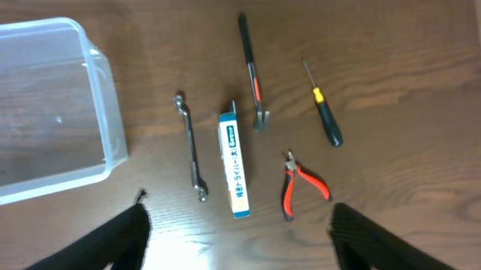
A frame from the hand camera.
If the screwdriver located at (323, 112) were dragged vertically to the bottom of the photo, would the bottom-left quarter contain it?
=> no
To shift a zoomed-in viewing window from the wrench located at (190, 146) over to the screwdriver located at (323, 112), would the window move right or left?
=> right
